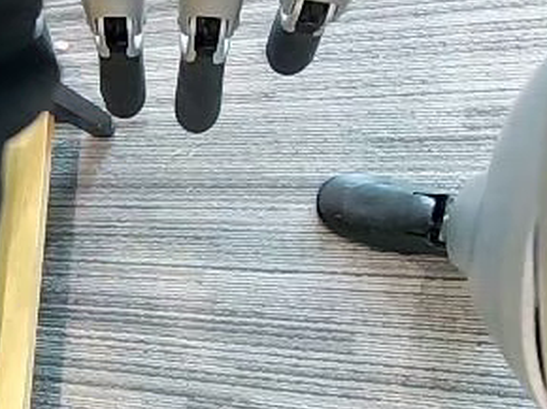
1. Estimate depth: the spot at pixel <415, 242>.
53.1 cm.
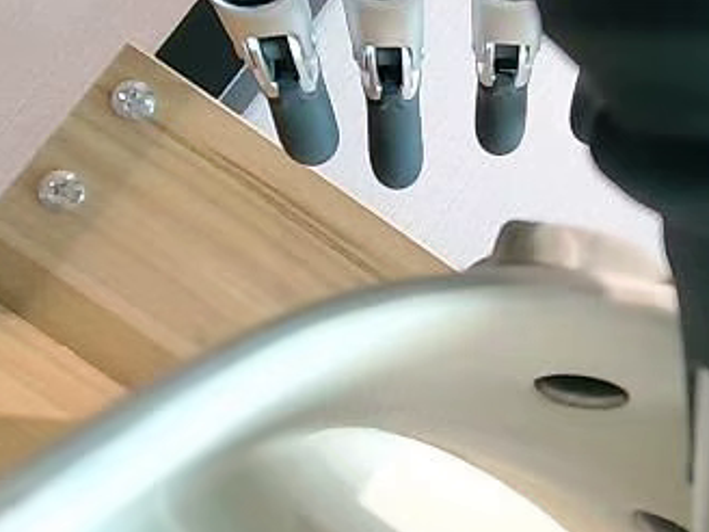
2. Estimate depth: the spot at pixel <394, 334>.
9.5 cm.
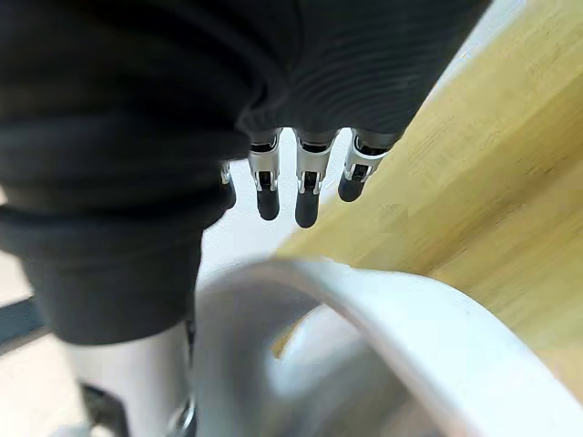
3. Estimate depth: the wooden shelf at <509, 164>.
17.0 cm.
